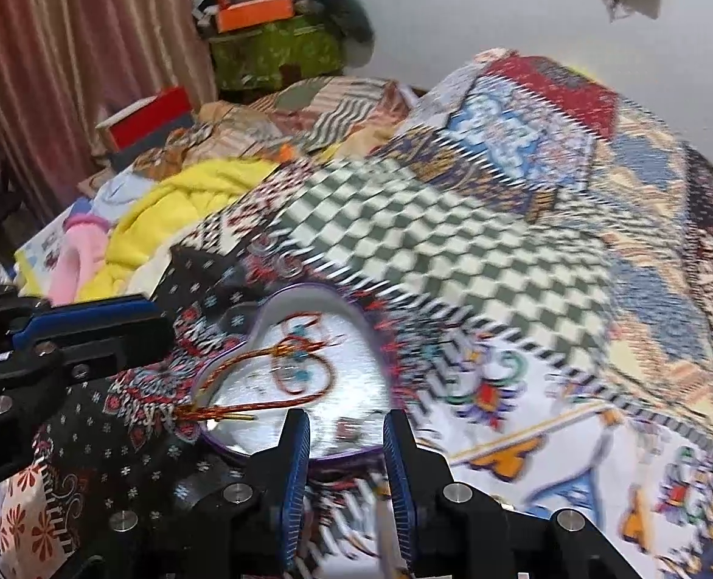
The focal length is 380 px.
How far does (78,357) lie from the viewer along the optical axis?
0.087 m

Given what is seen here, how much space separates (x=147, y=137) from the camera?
90.8cm

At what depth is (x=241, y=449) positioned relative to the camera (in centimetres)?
15.2

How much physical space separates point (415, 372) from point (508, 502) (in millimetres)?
89

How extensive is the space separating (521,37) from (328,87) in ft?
2.502

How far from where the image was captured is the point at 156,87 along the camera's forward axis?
1.341 m

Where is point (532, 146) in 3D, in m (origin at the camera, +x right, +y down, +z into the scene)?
(0.250, -0.209, 0.470)

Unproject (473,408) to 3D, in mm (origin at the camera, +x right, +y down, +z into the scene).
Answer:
(62, 61, 183)

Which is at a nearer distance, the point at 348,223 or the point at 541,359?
the point at 541,359

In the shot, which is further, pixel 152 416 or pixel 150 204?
pixel 150 204

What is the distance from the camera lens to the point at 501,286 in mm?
216

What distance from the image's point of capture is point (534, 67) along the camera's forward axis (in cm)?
53.5

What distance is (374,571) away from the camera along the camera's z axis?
0.136 meters

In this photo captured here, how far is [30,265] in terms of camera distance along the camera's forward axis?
1.971 ft

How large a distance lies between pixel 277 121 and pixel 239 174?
530 millimetres

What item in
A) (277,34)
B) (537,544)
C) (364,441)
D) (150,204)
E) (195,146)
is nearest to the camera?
(537,544)

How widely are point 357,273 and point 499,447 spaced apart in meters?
0.143

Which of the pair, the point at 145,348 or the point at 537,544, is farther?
the point at 145,348

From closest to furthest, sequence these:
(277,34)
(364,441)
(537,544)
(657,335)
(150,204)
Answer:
1. (537,544)
2. (364,441)
3. (657,335)
4. (150,204)
5. (277,34)

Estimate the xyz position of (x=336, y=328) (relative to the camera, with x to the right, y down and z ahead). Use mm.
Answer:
(-10, 20, 198)

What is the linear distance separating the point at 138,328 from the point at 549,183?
489mm

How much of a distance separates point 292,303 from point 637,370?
0.210 m

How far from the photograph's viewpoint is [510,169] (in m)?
0.450
